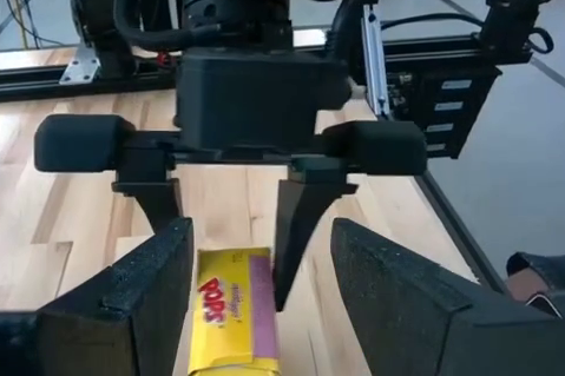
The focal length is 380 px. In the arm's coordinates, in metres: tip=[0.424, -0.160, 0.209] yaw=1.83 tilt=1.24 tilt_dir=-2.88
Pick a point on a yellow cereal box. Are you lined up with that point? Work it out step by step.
Yellow cereal box: pixel (234, 335)
Going straight down, the gripper lands at: (255, 369)
Error right in the picture ≈ -0.009 m
Error up in the picture ≈ 0.015 m
Picture right, in the arm's axes = (cos(yaw), sin(yaw)) = (cos(1.83), sin(1.83)) = (-0.256, 0.967)
Picture up, in the arm's axes = (-sin(yaw), cos(yaw)) = (-0.967, -0.256)
Move = error right × picture right + error up × picture up = -0.009 × (-0.256, 0.967) + 0.015 × (-0.967, -0.256) = (-0.012, -0.013) m
Target = tip + move = (0.424, -0.160) + (-0.012, -0.013) = (0.412, -0.173) m
Length of the move = √((-0.012)² + (-0.013)²) = 0.018 m
Lined up (within 0.02 m)? 0.018 < 0.02, so yes
